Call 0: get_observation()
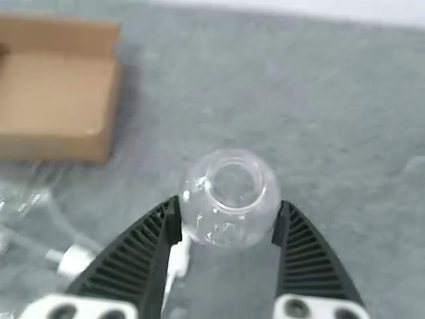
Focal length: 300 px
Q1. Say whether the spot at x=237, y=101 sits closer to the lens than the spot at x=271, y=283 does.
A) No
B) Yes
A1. A

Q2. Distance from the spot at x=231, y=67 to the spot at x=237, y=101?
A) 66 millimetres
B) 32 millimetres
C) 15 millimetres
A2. A

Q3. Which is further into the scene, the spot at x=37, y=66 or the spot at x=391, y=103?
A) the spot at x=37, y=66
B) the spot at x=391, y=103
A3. B

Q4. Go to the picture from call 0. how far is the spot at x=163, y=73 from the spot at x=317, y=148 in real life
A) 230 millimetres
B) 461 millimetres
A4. A

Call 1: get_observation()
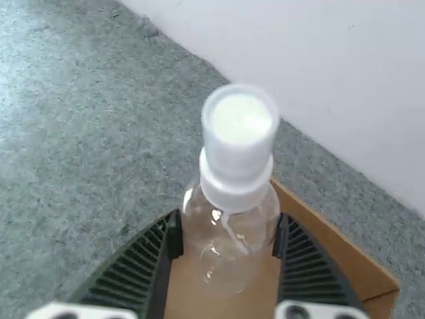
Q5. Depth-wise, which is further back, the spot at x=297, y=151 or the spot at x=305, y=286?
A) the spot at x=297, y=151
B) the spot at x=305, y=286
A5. A

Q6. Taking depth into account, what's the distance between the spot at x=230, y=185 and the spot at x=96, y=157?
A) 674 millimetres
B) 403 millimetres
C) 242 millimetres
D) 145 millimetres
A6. C

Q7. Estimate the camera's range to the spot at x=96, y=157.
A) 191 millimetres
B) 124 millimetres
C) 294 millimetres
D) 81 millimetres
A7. C

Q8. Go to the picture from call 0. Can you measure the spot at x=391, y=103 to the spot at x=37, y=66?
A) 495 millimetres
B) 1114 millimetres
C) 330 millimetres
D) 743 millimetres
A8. A

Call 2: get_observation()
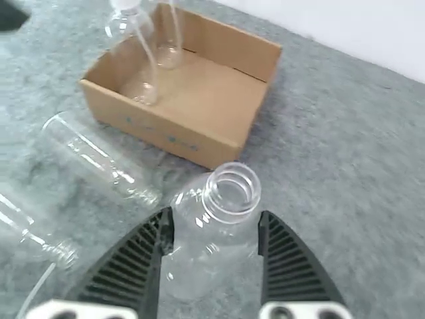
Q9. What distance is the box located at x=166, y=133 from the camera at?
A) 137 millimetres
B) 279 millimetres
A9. B

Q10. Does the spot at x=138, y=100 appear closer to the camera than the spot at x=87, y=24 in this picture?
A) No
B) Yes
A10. B

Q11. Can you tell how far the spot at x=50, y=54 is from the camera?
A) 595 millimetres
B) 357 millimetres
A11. B

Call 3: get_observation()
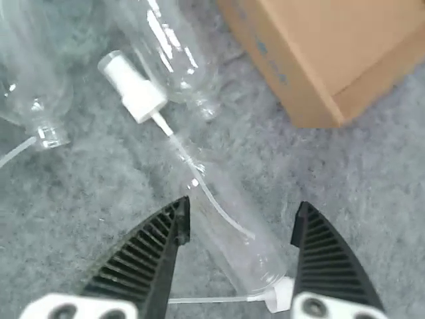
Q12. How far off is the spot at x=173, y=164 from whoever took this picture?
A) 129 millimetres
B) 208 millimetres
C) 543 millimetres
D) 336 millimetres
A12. B

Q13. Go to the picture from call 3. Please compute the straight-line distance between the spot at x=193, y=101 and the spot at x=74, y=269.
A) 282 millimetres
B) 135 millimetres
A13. B

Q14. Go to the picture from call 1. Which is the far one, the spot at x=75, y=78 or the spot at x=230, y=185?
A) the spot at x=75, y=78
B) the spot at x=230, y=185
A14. A

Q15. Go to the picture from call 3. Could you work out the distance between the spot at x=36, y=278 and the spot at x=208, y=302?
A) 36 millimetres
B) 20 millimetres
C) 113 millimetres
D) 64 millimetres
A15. C

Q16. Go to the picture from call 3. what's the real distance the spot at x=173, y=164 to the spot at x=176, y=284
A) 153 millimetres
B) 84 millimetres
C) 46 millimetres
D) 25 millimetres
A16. B

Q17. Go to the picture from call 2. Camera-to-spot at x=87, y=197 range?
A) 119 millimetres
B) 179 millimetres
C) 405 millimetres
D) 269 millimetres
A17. D

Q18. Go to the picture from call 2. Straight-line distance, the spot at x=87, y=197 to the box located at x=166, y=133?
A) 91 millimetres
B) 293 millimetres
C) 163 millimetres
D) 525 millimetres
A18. A

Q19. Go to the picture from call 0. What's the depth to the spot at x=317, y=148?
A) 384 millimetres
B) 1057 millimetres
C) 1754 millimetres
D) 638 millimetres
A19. A

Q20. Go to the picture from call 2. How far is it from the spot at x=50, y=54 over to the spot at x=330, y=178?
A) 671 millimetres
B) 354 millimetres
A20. B

